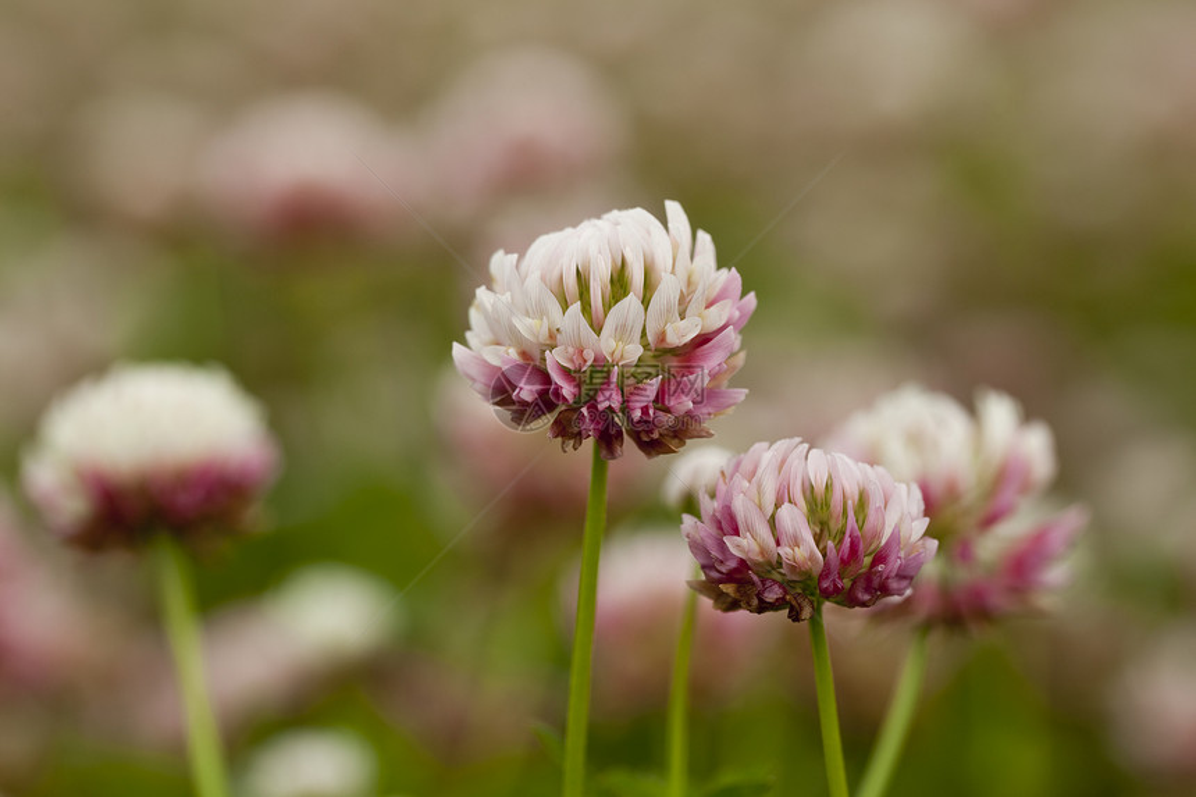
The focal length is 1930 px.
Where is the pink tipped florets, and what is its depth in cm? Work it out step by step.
Position in the image: (609, 333)
Endpoints: (454, 347), (746, 321)
Size in the image = √((746 - 454)² + (347 - 321)²) = 293 px
Actual size ≈ 2.2 cm
Distance from the camera = focal length · actual size / size in the image = 1930 · 2.2 / 293 = 14.5 cm
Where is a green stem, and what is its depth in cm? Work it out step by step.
Position in the image: (584, 634)
Endpoints: (570, 796), (595, 443)
Size in the image = √((595 - 570)² + (796 - 443)²) = 354 px
Actual size ≈ 2.6 cm
Distance from the camera = focal length · actual size / size in the image = 1930 · 2.6 / 354 = 14.2 cm
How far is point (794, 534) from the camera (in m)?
0.140
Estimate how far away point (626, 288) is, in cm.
14.6
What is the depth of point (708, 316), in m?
0.145
